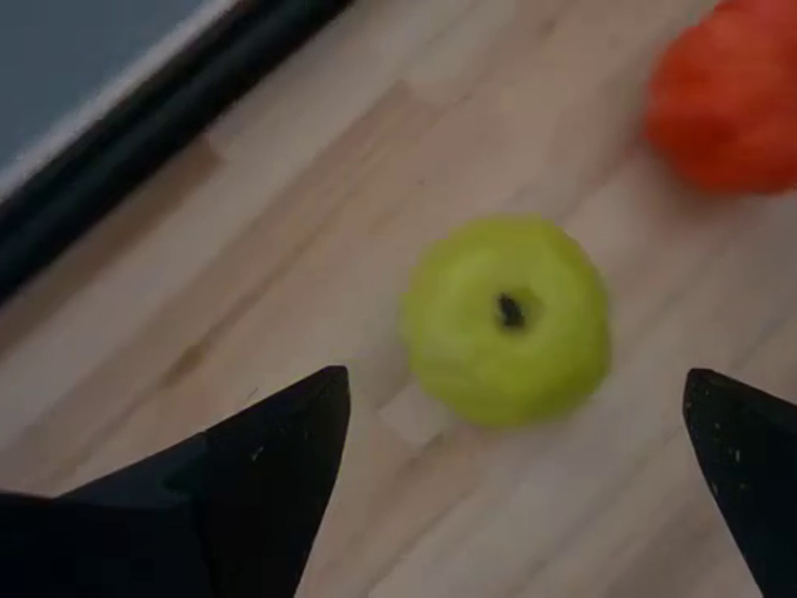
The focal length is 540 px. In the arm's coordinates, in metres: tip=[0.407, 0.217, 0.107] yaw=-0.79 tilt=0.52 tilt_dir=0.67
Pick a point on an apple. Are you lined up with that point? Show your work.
Apple: pixel (505, 319)
Going straight down, the gripper lands at: (501, 397)
Gap right in the picture ≈ 0.000 m
Gap up in the picture ≈ 0.023 m
Picture right, in the arm's axes = (cos(yaw), sin(yaw)) = (cos(-0.79), sin(-0.79)) = (0.704, -0.710)
Picture up, in the arm's axes = (-sin(yaw), cos(yaw)) = (0.710, 0.704)
Move = gap right × picture right + gap up × picture up = 0.000 × (0.704, -0.710) + 0.023 × (0.710, 0.704) = (0.016, 0.016) m
Target = tip + move = (0.407, 0.217) + (0.016, 0.016) = (0.423, 0.233) m
Distance to move = √(0.016² + 0.016²) = 0.023 m
Lined up (within 0.02 m)? 0.023 ≥ 0.02, so no
